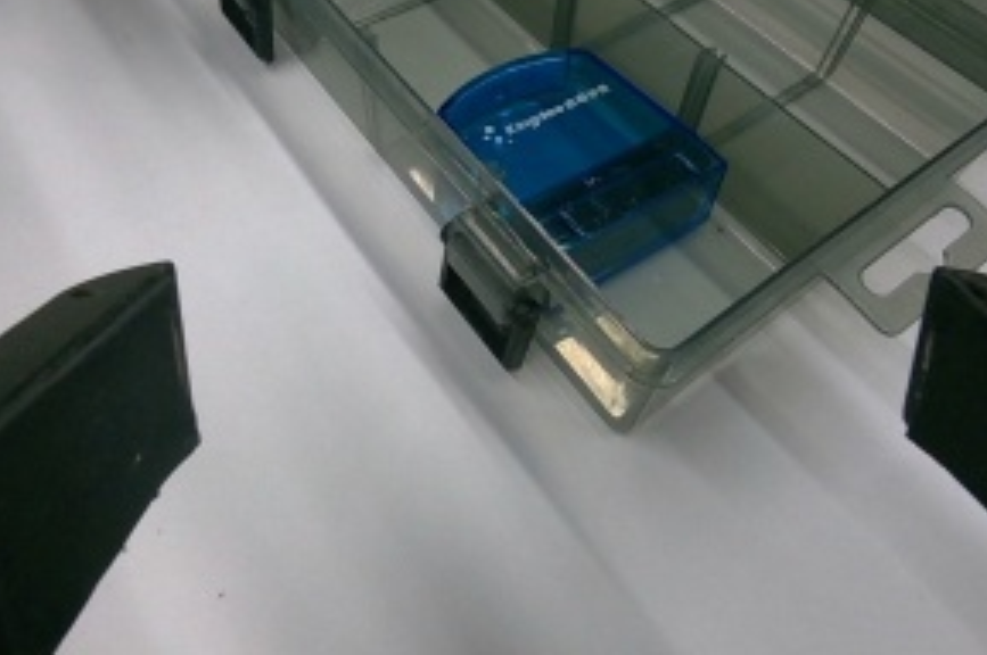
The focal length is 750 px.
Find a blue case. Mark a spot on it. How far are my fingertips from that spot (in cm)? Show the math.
Where the fingertips would meet: at (541, 287), depth: about 11.2 cm
Blue case: at (613, 172), depth: about 16.9 cm
Ahead = object depth - fingertip depth = 16.9 - 11.2 = 5.7 cm
Right of the fingertips: about 2.1 cm
Down from the fingertips: about -2.3 cm
Total distance = sqrt(ahead^2 + right^2 + down^2) = sqrt(5.7^2 + 2.1^2 + (-2.3)^2) = 6.5 cm
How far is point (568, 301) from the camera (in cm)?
13.8
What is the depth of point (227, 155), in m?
0.200
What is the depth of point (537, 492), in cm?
15.1
